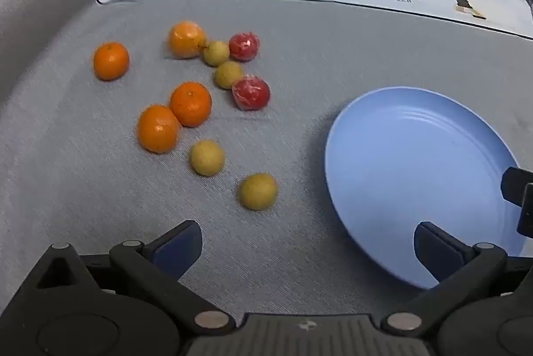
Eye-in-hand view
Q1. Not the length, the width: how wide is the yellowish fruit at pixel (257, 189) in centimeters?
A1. 2.9 cm

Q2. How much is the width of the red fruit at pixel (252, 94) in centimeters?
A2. 3.4 cm

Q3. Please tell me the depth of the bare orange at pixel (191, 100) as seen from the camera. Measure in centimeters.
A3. 25.5 cm

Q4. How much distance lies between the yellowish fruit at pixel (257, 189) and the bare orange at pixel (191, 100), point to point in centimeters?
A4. 9.5 cm

